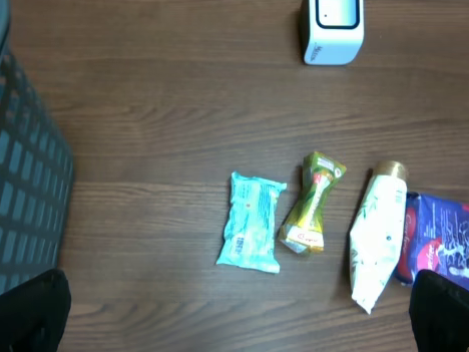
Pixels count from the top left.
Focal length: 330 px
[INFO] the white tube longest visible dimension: 8 inches
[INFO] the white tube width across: 3 inches
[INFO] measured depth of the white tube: 18 inches
